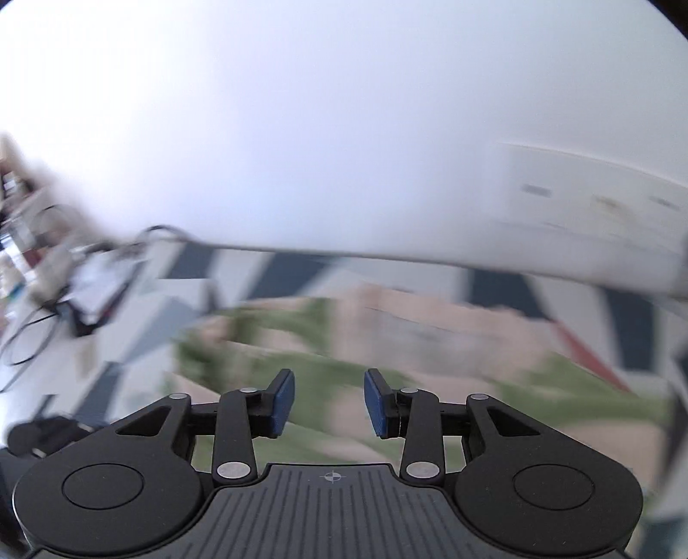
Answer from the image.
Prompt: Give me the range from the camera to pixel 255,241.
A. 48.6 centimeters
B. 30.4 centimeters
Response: A

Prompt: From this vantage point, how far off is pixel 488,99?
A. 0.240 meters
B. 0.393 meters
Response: A

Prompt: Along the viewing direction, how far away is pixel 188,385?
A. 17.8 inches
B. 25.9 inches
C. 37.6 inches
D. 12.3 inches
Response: D

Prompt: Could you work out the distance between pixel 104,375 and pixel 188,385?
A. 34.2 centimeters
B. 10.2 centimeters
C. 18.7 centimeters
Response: C

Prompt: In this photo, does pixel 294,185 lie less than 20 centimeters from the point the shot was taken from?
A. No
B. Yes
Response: A

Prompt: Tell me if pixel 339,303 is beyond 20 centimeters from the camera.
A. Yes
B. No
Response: A

